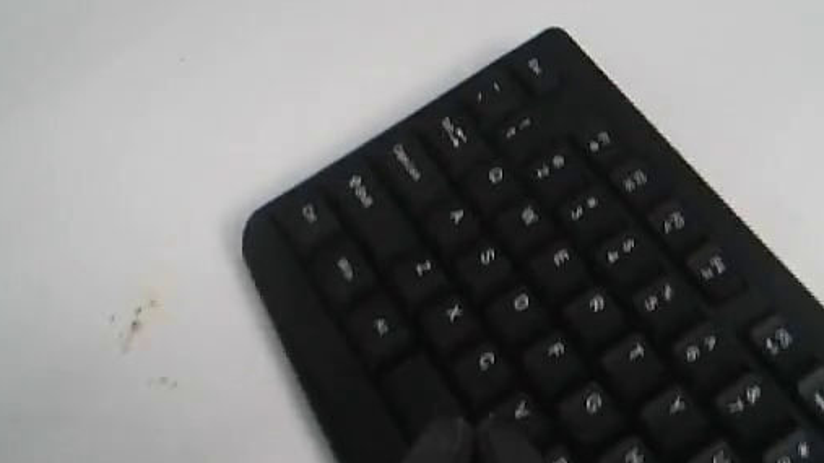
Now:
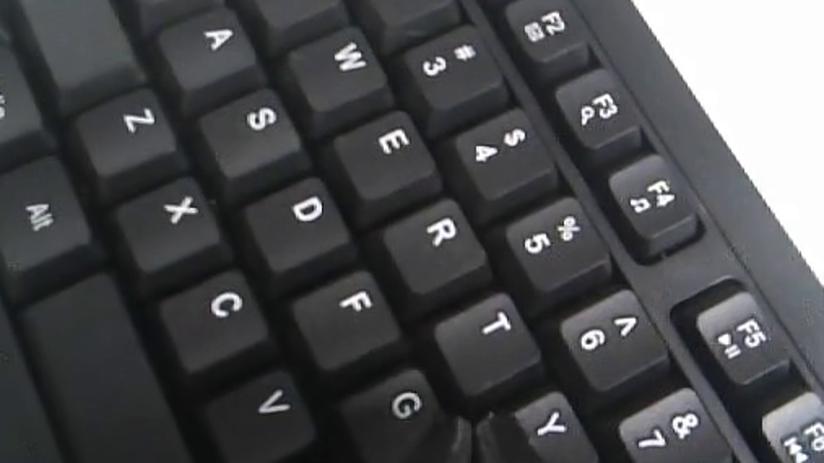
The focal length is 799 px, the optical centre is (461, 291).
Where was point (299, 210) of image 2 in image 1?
[517, 303]
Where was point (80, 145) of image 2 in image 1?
[394, 285]
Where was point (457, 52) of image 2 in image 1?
[588, 202]
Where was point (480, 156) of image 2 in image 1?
[611, 258]
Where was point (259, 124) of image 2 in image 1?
[486, 259]
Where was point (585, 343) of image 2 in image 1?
[689, 357]
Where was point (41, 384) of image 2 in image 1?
[396, 413]
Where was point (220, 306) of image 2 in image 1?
[484, 361]
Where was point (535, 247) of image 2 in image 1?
[650, 304]
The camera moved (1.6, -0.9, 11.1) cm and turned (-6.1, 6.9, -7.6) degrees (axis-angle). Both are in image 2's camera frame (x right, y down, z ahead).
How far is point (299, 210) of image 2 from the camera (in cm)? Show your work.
Same point in image 1: (517, 303)
Lens distortion: small
With the camera's turn undone = (517, 303) rotated by (6.1, -6.9, 7.6) degrees = (424, 219)
Disparity in x = 424 − 299 = 125 px
Pixels from centre = 424 − 461 = -37 px
Depth = (focal length × move right − pixels from centre × move ahead) ÷ disparity = (799 × 1.6 − (-37) × 11.1) ÷ 125 = (1278.4 − (-410.7)) ÷ 125 = 1689.1 ÷ 125 = 13.5 cm
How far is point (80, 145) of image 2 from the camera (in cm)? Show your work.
Same point in image 1: (394, 285)
Lens distortion: small
With the camera's turn undone = (394, 285) rotated by (6.1, -6.9, 7.6) degrees = (302, 183)
Disparity in x = 302 − 80 = 222 px
Pixels from centre = 302 − 461 = -159 px
Depth = (focal length × move right − pixels from centre × move ahead) ÷ disparity = (799 × 1.6 − (-159) × 11.1) ÷ 222 = (1278.4 − (-1764.9)) ÷ 222 = 3043.3 ÷ 222 = 13.7 cm
